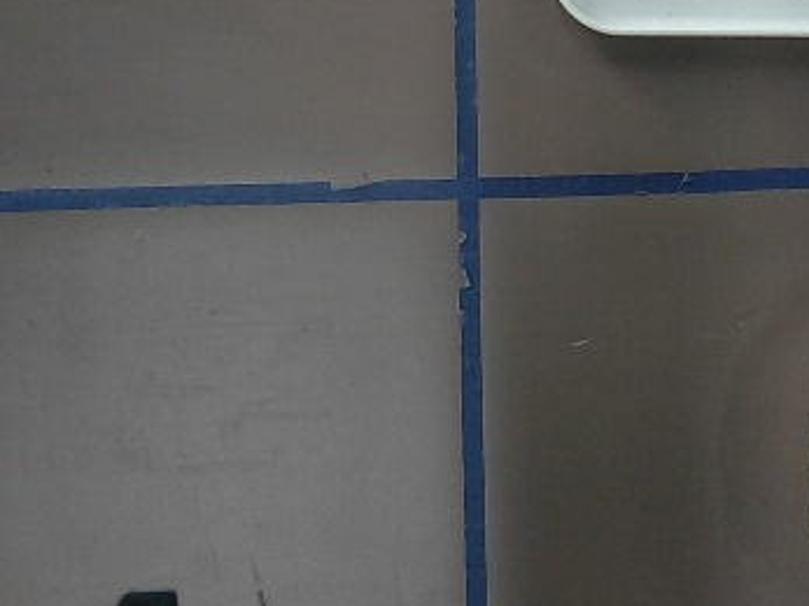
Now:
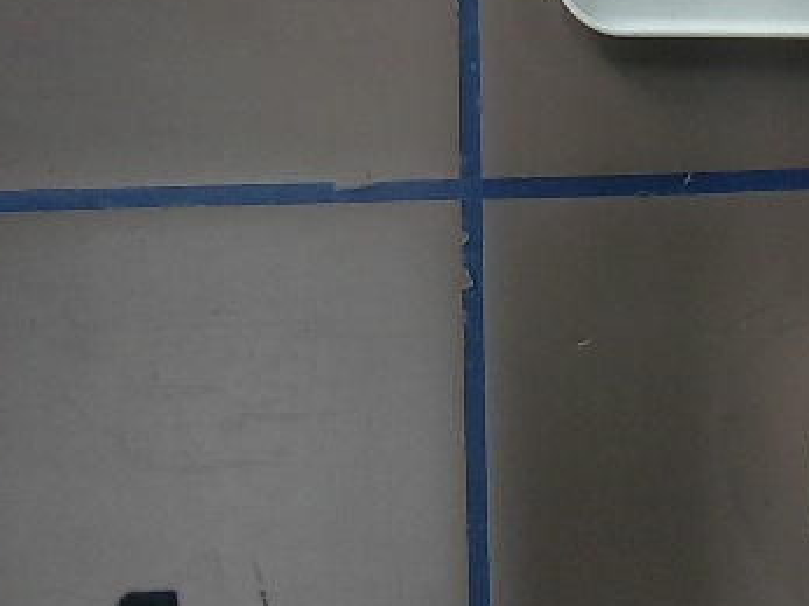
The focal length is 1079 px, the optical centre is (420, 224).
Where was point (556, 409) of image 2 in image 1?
[553, 408]
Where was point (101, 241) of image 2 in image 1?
[98, 241]
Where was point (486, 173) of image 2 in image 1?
[483, 172]
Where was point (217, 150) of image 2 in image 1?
[214, 150]
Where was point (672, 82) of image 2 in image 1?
[669, 81]
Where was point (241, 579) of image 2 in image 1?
[239, 579]
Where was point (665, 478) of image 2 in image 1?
[663, 478]
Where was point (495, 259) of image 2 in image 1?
[492, 259]
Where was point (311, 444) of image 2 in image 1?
[308, 443]
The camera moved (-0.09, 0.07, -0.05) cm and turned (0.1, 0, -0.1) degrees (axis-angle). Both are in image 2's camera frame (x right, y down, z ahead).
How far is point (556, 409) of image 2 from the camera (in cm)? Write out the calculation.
Same point in image 1: (553, 408)
Lens distortion: small
Corrected for the turn = (553, 408) rotated by (-0.1, 0, 0.1) degrees = (553, 410)
Parallax in x = 553 - 556 = -3 px, too small to triangulate
Estimated depth: about 50.9 cm
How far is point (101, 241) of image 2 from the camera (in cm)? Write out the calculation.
Same point in image 1: (98, 241)
Lens distortion: small
Corrected for the turn = (98, 241) rotated by (-0.1, 0, 0.1) degrees = (98, 242)
Parallax in x = 98 - 101 = -3 px, too small to triangulate
Estimated depth: about 51.1 cm
